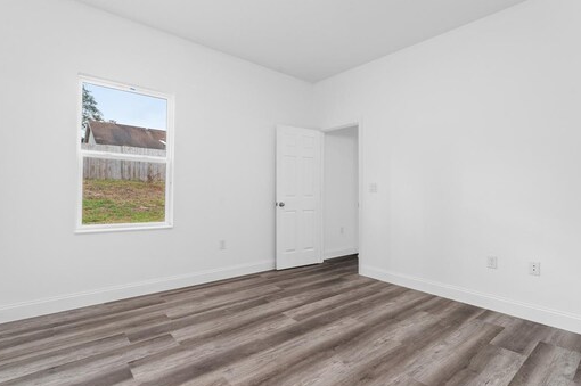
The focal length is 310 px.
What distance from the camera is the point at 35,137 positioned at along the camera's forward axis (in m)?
2.84

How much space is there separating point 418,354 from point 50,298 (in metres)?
3.18

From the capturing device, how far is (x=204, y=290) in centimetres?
355

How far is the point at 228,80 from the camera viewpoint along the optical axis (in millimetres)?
4105

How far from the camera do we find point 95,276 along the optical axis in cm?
313

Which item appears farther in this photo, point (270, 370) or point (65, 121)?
point (65, 121)

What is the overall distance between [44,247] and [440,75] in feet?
14.4

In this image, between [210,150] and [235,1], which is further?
[210,150]

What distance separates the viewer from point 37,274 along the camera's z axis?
2833mm

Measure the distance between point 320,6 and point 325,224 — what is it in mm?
3285

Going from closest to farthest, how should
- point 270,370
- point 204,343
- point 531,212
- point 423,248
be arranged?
point 270,370 < point 204,343 < point 531,212 < point 423,248

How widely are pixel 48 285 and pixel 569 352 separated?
4.28 m

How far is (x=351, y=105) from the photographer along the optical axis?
14.8 ft

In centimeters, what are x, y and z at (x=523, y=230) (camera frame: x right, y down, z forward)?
(217, 35, 284)

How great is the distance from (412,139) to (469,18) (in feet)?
4.41

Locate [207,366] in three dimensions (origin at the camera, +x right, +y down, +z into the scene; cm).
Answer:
(-53, 112, 203)

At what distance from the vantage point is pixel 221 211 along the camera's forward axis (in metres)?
4.04

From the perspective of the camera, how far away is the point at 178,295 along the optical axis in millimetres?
3403

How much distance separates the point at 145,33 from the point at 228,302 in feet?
10.0

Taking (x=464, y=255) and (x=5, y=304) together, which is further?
(x=464, y=255)

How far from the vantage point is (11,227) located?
8.94 feet

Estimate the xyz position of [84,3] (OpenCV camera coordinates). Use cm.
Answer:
(-203, -187, 305)

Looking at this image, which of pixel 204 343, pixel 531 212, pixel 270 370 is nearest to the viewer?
pixel 270 370
